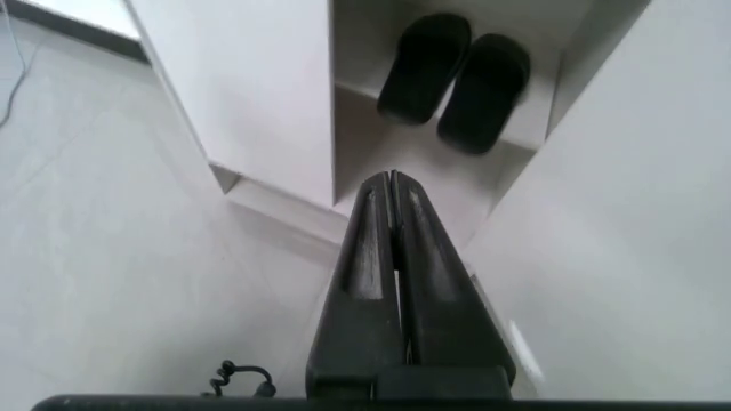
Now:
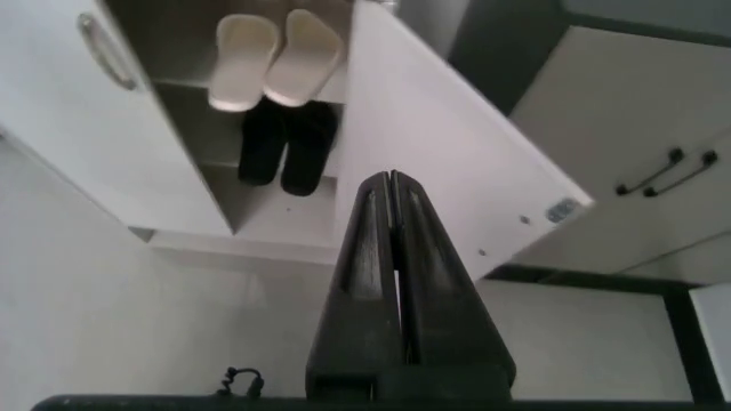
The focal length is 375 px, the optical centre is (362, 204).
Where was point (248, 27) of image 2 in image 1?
out of view
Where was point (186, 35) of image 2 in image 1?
out of view
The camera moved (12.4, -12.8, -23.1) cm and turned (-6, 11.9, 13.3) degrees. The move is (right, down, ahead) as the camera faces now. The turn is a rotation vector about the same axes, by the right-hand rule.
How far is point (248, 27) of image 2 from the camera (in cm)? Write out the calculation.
Match in image 1: out of view, so can't triangulate
Depth by eye: about 60.5 cm
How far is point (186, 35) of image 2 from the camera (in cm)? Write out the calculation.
Match in image 1: out of view, so can't triangulate
Depth by eye: about 61.3 cm
